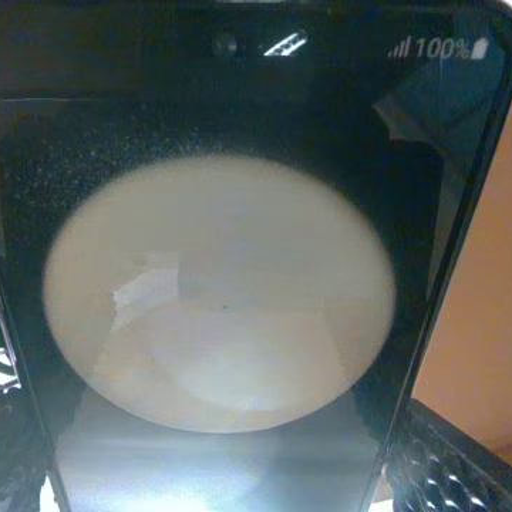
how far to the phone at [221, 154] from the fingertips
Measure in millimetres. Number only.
58
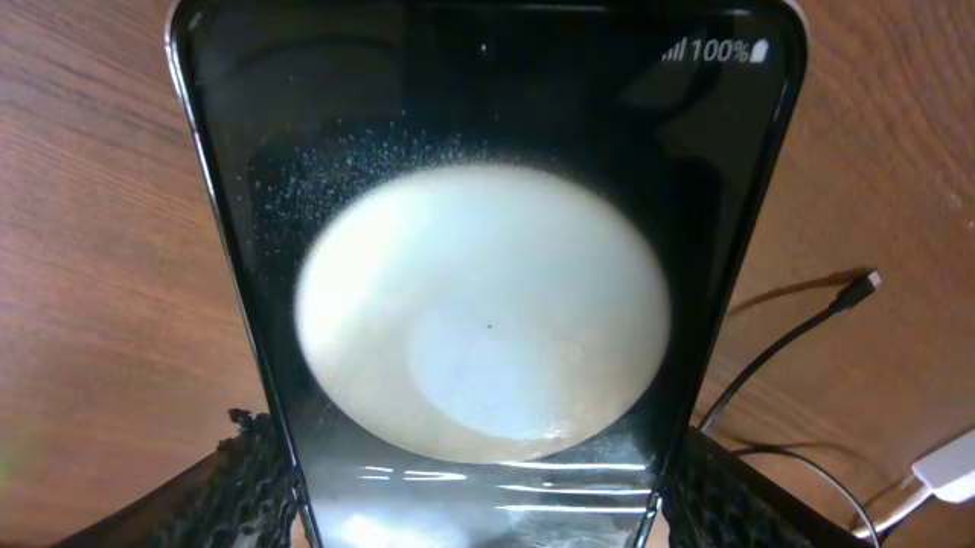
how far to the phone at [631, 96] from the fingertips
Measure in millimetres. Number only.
69
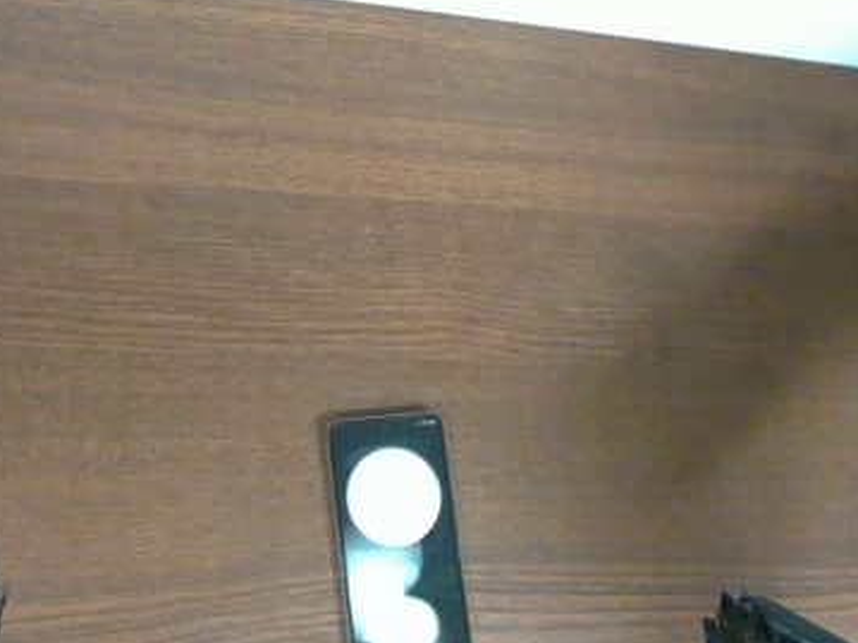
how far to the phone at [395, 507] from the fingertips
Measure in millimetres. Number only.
365
